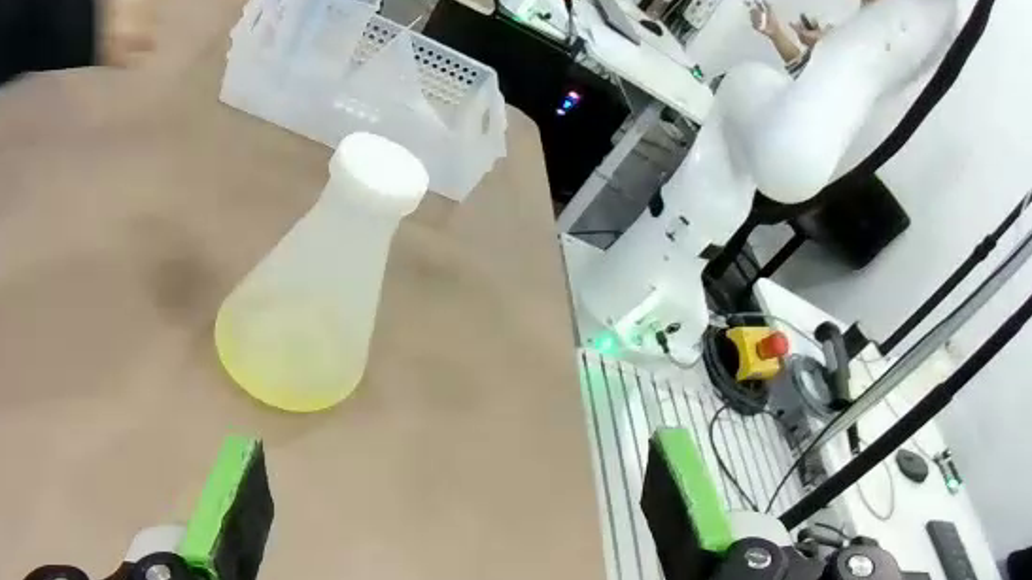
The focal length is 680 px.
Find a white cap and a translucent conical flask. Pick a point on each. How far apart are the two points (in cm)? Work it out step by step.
White cap: at (373, 163), depth ≈ 34.6 cm
Translucent conical flask: at (297, 322), depth ≈ 38.0 cm
Difference across the image ≈ 9.7 cm
Depth difference = 38.0 − 34.6 = 3.4 cm
Straight-line distance = √(difference across the image² + depth difference²) = √(9.7² + 3.4²) = 10.3 cm
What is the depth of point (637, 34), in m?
2.37
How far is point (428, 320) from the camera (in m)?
0.55
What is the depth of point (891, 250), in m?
2.60
